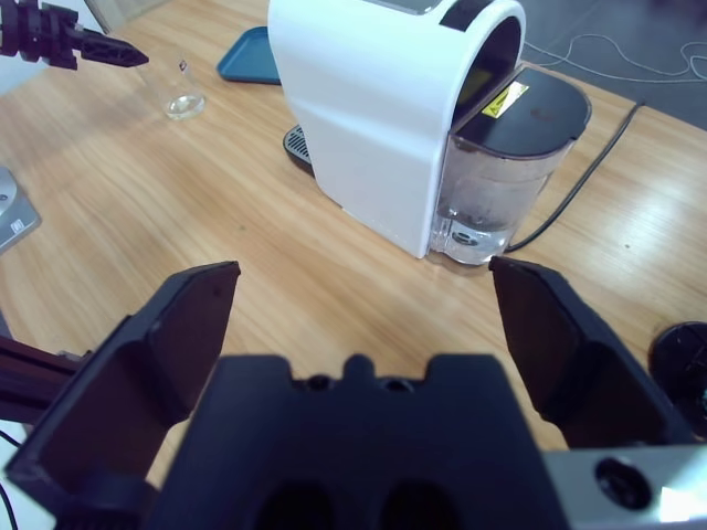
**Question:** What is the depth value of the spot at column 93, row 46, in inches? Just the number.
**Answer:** 14.6

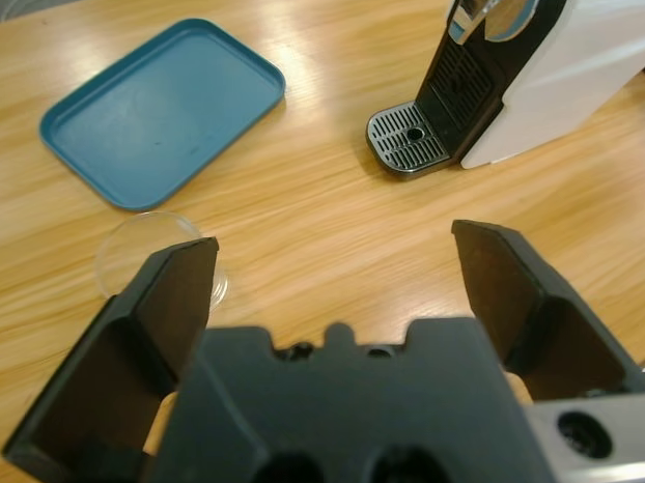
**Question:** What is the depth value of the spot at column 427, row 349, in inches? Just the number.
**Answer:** 2.0

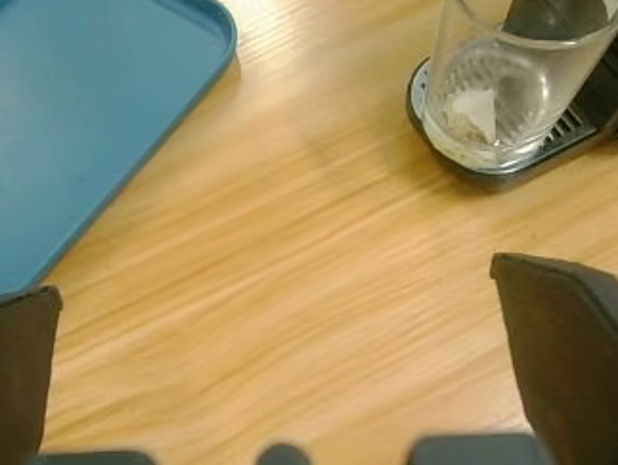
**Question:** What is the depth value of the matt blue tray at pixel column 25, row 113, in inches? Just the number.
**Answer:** 13.6

